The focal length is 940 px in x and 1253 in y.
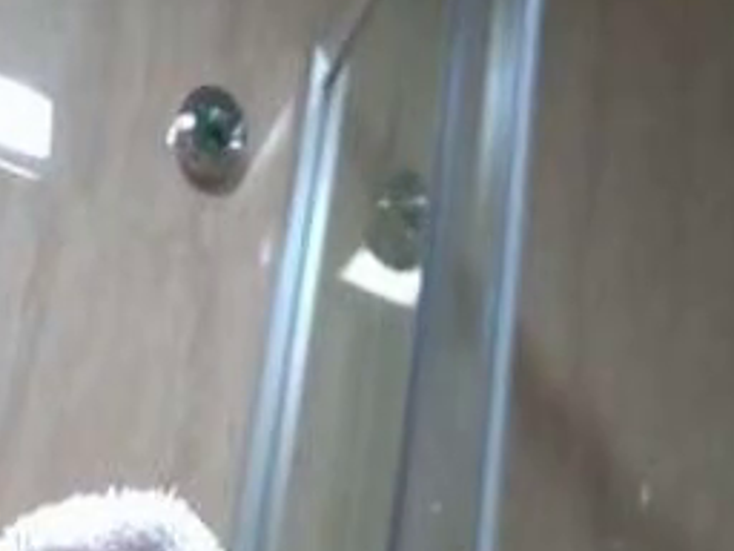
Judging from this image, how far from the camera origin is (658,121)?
1.51m

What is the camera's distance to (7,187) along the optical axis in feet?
3.49

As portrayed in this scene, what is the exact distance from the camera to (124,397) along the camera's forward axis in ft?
3.46

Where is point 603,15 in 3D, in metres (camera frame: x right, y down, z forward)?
(0.334, -0.284, 1.520)

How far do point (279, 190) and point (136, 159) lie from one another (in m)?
0.19

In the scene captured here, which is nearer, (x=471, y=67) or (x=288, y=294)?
(x=471, y=67)

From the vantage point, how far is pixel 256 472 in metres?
1.08

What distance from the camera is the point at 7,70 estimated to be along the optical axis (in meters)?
1.10

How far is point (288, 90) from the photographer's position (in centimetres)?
125.6

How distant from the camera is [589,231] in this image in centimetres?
141.0

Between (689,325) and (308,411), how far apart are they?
620 mm

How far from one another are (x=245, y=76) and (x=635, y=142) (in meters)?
0.59

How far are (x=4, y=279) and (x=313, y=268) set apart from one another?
1.229 ft

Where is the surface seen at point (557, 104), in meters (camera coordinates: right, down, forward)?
(0.257, -0.179, 1.437)

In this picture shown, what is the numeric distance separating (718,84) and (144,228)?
3.025 ft

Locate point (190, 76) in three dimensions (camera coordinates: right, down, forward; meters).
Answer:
(-0.231, -0.194, 1.206)

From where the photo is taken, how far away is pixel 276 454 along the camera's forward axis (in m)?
1.08

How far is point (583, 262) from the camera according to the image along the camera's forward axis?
139.1 centimetres

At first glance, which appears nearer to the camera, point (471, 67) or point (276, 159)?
point (471, 67)

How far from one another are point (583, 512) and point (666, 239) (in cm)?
35.1
